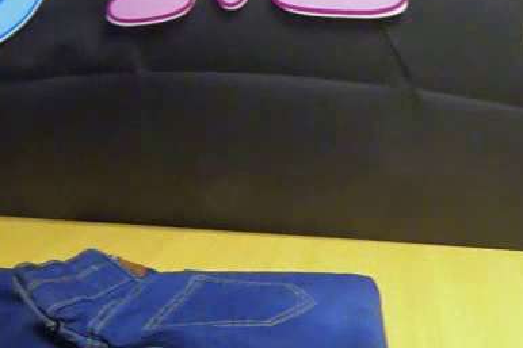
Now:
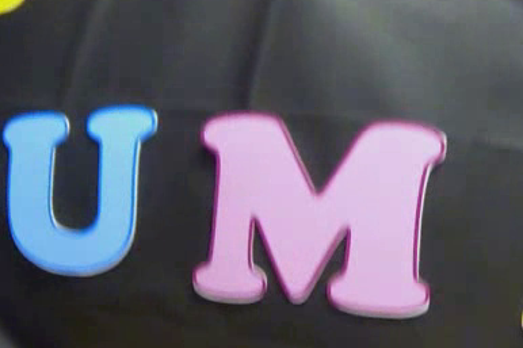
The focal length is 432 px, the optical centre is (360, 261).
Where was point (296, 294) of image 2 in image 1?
[232, 0]
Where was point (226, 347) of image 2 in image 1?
[147, 98]
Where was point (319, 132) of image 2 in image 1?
out of view
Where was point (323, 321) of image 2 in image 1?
[271, 43]
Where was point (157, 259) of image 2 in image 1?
[71, 6]
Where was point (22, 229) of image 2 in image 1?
out of view
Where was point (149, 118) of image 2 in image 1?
out of view
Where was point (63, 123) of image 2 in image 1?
out of view
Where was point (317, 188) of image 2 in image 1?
out of view
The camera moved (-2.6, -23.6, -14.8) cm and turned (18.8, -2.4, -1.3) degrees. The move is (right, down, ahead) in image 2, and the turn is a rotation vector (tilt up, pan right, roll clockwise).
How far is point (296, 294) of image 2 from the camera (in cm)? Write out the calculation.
Match in image 1: (232, 0)
Lens distortion: too large to triangulate
Estimated depth ~ 64.1 cm
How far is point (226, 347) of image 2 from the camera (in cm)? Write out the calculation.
Match in image 1: (147, 98)
Lens distortion: too large to triangulate
Estimated depth ~ 67.7 cm
